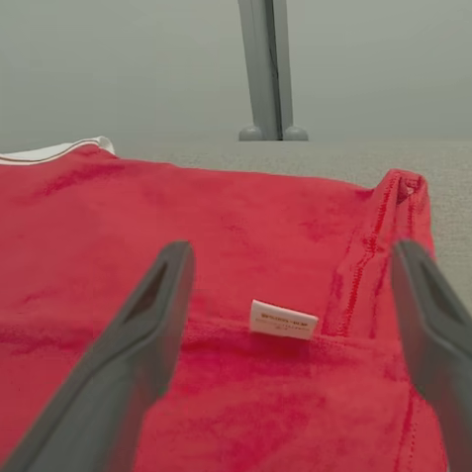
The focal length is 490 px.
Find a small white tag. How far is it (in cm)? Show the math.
Pixel: (280, 322)
Edges: (251, 314), (313, 331)
Size in the image = √((313 - 251)² + (331 - 314)²) = 64 px
Real size ≈ 2.7 cm
Distance from the camera = focal length · real size / size in the image = 490 · 2.7 / 64 = 20.7 cm
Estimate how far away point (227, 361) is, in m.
0.209
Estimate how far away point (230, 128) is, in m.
0.784
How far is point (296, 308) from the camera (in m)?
0.243
